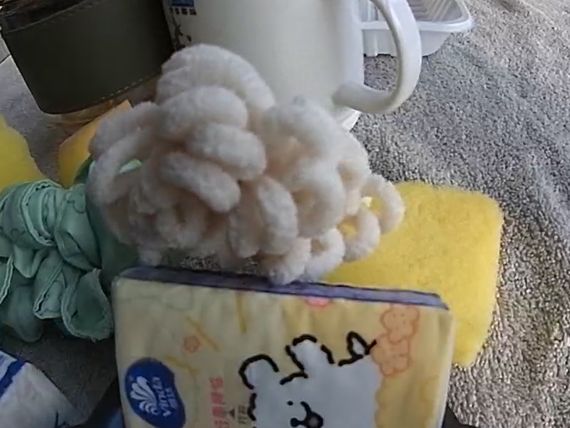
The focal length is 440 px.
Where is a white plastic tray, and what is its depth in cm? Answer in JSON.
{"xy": [440, 9], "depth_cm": 26.0}
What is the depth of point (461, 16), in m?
0.221
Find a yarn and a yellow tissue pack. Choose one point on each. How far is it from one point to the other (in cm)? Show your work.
Yarn: at (227, 172), depth ≈ 7.0 cm
Yellow tissue pack: at (307, 391), depth ≈ 8.8 cm
Difference in the image plane ≈ 4.3 cm
Depth difference = 8.8 - 7.0 = 1.8 cm
Straight-line distance = √(difference in the image plane² + depth difference²) = √(4.3² + 1.8²) = 4.7 cm
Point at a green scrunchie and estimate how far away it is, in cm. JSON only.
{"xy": [54, 254], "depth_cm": 13.1}
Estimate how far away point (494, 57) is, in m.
0.241
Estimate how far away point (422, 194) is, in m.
0.136
